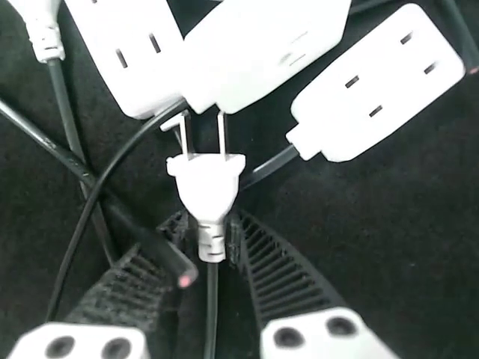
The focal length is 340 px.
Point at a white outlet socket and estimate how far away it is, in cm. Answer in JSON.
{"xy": [261, 45], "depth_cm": 10.0}
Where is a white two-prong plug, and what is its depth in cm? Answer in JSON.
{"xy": [206, 184], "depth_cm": 10.6}
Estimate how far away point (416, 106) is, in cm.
10.7
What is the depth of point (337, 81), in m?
0.108
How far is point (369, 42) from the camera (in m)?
0.107
